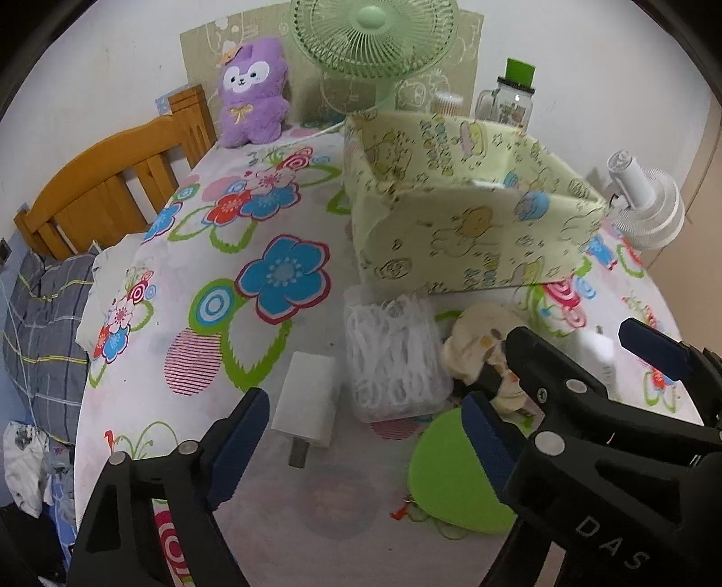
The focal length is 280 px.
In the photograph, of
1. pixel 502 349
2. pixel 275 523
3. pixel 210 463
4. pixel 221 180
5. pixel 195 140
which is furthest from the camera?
pixel 195 140

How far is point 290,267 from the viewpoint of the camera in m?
0.231

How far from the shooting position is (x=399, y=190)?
0.412ft

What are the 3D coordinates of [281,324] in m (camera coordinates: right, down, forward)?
(-0.062, 0.007, 0.201)

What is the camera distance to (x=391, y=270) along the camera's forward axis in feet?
0.584

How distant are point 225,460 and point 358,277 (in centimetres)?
17.6

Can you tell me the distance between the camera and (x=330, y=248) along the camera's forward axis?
0.799 ft

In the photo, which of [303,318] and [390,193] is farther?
[303,318]

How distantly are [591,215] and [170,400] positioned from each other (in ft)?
1.132

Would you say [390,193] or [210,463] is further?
[390,193]

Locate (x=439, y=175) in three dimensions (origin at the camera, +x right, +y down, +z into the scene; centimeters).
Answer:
(8.2, -15.3, 26.8)

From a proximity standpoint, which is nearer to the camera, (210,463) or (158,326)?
(210,463)

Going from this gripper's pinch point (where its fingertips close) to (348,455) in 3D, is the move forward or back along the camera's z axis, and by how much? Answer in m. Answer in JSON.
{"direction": "forward", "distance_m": 0.021}

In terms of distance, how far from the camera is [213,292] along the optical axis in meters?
0.218

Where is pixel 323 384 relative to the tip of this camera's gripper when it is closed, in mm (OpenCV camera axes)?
(-20, 0, 7)

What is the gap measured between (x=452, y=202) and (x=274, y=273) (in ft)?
0.519

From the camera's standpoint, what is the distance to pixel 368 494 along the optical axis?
0.138 m

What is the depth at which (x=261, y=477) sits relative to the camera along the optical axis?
0.141 meters

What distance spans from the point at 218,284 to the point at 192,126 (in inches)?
17.81

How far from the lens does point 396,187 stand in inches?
4.95

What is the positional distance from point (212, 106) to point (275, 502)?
2.177 feet

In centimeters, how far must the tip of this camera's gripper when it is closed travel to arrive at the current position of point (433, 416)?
6.2

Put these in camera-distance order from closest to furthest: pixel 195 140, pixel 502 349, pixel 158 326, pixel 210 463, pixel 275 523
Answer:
pixel 210 463
pixel 275 523
pixel 502 349
pixel 158 326
pixel 195 140

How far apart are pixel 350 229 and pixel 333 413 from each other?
0.176 meters

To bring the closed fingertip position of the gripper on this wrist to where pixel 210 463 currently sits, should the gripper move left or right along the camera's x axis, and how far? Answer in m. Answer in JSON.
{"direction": "left", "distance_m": 0.043}

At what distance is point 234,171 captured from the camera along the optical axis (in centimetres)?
34.5

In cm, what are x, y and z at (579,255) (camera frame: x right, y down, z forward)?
(18.9, -5.3, 18.6)
